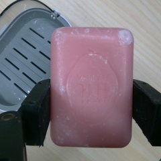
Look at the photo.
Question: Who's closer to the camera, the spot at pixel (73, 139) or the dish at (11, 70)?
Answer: The spot at pixel (73, 139).

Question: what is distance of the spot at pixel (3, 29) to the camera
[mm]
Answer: 175 mm.

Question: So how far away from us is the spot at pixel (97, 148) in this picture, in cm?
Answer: 22.2 cm.

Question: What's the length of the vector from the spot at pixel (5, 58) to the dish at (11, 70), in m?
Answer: 0.019 m.

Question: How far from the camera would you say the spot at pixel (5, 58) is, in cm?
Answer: 18.2 cm.

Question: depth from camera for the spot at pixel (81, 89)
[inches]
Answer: 3.4 in.

